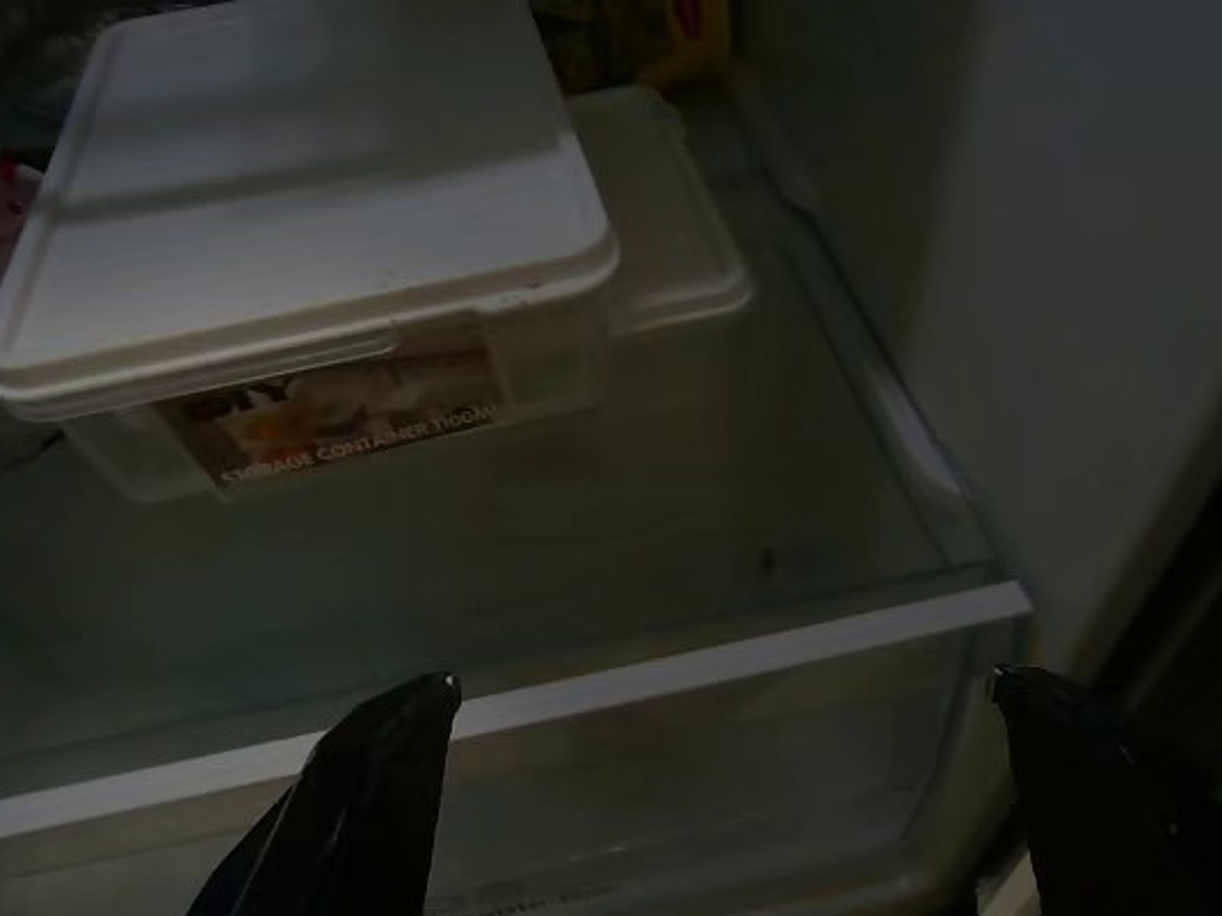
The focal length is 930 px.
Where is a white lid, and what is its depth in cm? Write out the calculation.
Position in the image: (286, 183)
Opposite edges: (24, 235), (567, 119)
Span in the image = √((567 - 24)² + (235 - 119)²) = 555 px
True span ≈ 14.6 cm
Depth = focal length × true span / span in the image = 930 × 14.6 / 555 = 24.5 cm
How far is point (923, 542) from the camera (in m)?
0.293
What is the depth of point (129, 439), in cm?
23.8
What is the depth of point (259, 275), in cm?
22.1
